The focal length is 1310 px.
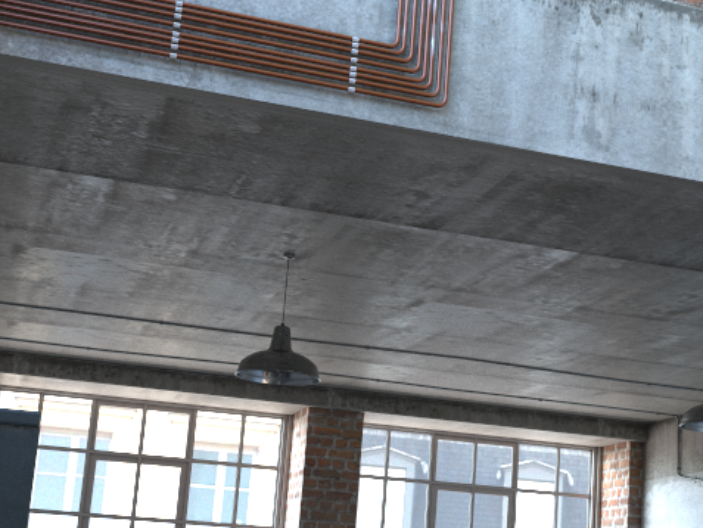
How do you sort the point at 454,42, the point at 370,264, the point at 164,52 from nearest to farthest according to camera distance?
the point at 164,52, the point at 454,42, the point at 370,264

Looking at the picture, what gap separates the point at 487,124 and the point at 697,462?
8.70 m

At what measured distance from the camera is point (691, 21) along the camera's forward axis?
4.76 m

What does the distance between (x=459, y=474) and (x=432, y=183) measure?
361 inches

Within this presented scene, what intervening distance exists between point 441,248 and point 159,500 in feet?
20.7

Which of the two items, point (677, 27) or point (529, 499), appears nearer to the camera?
point (677, 27)

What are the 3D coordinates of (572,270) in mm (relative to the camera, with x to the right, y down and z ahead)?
(1325, 38, 7763)

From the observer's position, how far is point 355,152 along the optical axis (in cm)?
465

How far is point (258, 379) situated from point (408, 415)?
5032mm

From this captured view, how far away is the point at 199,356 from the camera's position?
453 inches

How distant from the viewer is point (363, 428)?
13548 mm

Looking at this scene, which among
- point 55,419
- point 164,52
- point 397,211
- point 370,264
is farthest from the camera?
point 55,419

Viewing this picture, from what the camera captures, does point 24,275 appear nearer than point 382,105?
No

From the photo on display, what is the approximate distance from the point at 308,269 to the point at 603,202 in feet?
11.5

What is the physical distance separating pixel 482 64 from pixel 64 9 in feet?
4.50

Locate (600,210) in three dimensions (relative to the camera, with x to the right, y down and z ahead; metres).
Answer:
(0.97, -0.21, 5.04)

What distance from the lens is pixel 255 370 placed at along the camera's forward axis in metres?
7.93

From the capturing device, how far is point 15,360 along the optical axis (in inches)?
472

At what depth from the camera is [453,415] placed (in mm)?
12905

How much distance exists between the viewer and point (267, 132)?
453 centimetres

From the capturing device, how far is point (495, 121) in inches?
176

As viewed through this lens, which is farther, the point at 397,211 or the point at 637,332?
the point at 637,332

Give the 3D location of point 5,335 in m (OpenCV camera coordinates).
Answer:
(-2.87, 0.60, 11.23)
